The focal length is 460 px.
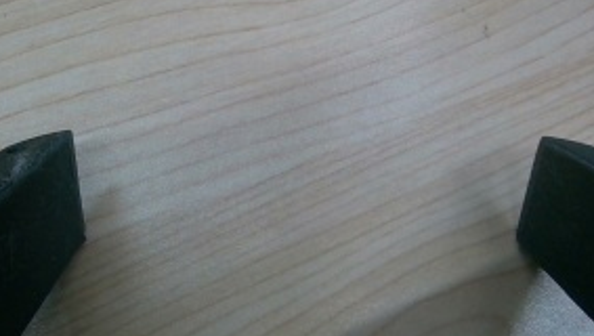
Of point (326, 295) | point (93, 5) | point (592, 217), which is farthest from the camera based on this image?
point (93, 5)

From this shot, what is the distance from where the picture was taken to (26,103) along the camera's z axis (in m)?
0.104

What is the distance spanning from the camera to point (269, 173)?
0.341 feet

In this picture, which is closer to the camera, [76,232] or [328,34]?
[76,232]

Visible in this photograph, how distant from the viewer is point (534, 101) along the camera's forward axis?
0.384 ft

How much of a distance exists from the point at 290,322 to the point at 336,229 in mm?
21

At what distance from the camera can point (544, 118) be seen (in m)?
0.115

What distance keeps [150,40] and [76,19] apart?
2.1 centimetres

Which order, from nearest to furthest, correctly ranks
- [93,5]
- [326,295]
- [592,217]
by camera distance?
[592,217] < [326,295] < [93,5]

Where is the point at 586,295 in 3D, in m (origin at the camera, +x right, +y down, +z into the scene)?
(0.044, 0.019, 0.074)

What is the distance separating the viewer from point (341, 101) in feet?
0.367

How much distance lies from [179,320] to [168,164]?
0.033 metres

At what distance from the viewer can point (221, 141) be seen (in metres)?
0.106

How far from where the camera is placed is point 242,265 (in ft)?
0.315

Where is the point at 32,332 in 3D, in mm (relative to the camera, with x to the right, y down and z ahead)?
(-52, 33, 87)

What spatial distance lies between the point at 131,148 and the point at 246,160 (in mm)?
27

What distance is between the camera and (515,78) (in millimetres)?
119

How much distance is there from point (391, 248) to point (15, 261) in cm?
7.1

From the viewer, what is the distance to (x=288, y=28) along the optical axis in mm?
118

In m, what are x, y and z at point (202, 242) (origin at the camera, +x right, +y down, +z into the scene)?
(-0.020, 0.016, 0.097)

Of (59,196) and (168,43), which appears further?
(168,43)

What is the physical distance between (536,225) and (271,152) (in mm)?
54

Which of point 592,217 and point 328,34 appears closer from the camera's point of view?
point 592,217
